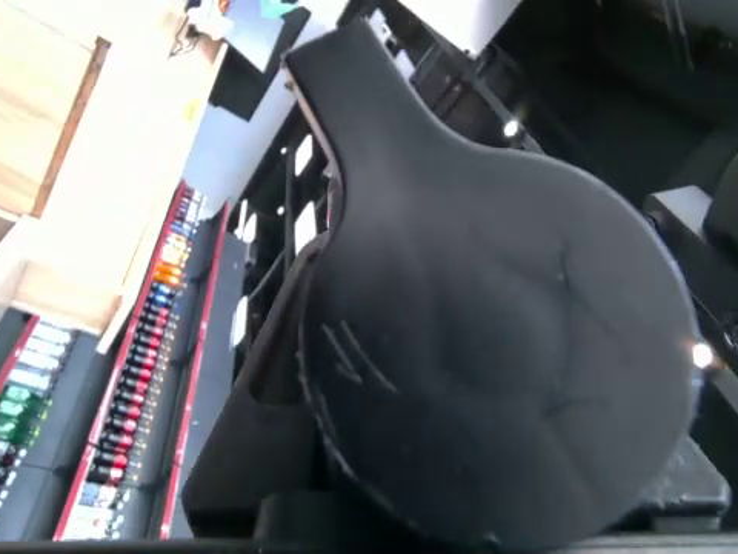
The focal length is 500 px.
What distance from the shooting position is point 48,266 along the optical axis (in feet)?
2.792

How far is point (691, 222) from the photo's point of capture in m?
0.216

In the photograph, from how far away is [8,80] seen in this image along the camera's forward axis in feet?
2.189

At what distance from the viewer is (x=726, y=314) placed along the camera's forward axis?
0.196 meters

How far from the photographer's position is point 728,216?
0.657 feet

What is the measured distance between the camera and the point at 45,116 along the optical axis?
701mm

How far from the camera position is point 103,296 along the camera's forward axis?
90.9cm

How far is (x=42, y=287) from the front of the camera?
873mm
